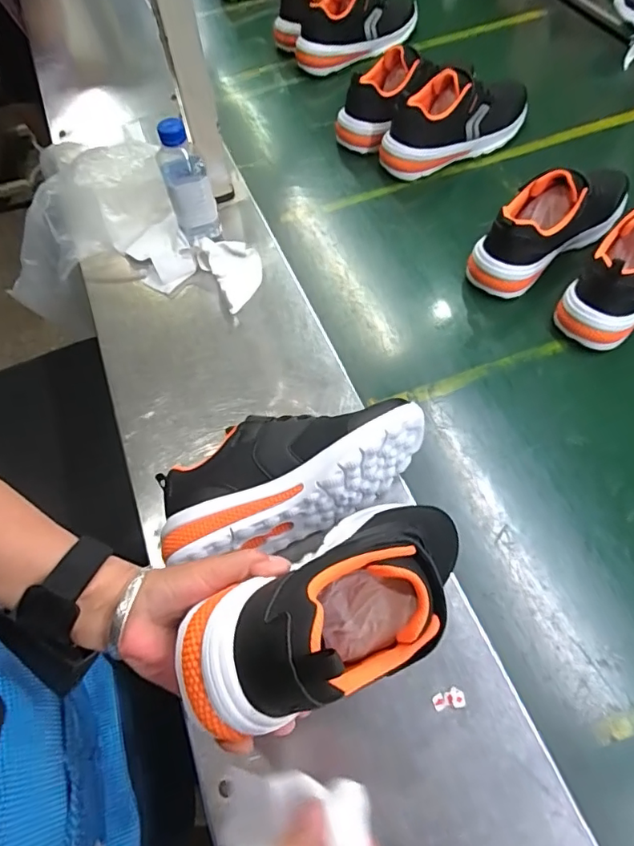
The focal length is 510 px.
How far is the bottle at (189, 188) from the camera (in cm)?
67.5
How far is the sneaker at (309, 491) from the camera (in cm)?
48.7
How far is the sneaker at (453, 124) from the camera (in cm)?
78.8
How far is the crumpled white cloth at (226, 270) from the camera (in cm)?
68.5
